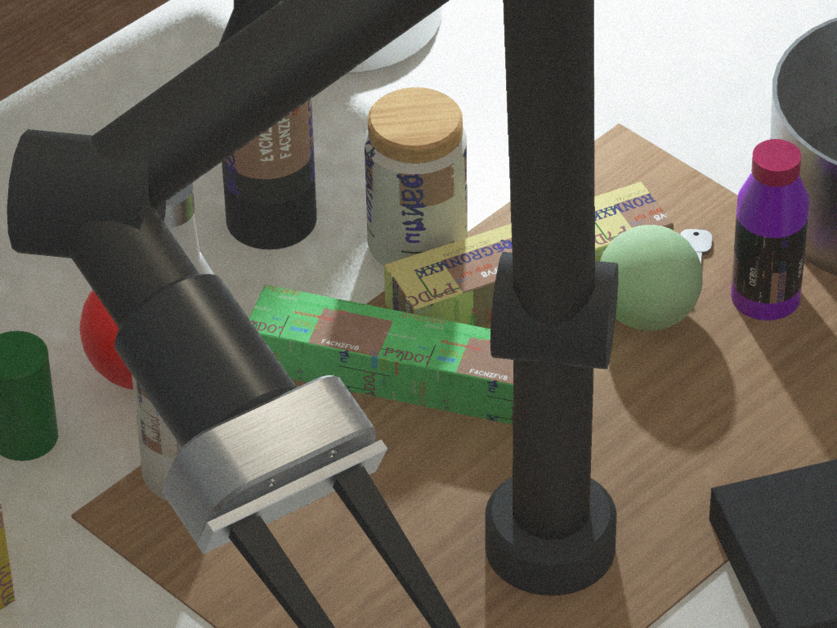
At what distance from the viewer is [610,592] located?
2025 millimetres

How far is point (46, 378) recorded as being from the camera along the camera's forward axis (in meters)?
2.077

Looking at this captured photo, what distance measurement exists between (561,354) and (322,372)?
285mm

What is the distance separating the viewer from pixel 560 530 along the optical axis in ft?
6.574

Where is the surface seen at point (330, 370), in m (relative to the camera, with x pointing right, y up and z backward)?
(-0.055, -0.035, -2.137)

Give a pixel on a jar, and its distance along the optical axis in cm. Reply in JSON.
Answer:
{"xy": [414, 173], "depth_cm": 215.2}

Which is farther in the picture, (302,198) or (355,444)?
(302,198)

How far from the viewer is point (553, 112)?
1.726 metres

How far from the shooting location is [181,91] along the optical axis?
5.302ft

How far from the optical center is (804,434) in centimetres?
211.5

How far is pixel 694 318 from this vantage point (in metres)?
2.189

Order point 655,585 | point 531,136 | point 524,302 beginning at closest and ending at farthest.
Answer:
point 531,136
point 524,302
point 655,585

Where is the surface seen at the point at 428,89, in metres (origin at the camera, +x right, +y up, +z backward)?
(0.006, 0.142, -2.180)

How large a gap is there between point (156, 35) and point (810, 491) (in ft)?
2.058

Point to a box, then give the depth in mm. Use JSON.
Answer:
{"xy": [387, 352], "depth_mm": 2120}

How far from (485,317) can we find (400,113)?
14.1cm

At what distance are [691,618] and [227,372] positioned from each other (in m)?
0.526

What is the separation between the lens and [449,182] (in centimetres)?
216.8
